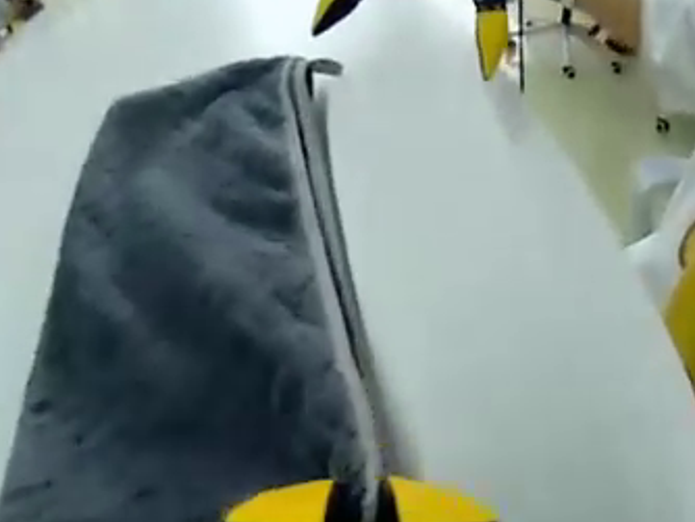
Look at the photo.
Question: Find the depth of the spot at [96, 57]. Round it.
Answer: 52 cm

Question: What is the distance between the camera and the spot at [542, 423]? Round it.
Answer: 17 cm

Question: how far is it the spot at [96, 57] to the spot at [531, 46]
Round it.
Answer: 219 cm

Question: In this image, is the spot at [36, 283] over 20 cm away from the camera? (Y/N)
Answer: Y

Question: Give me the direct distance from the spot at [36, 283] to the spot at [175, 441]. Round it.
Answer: 20 cm

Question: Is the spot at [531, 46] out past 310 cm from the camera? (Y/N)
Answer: N

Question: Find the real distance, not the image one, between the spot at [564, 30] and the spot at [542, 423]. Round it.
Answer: 246 cm

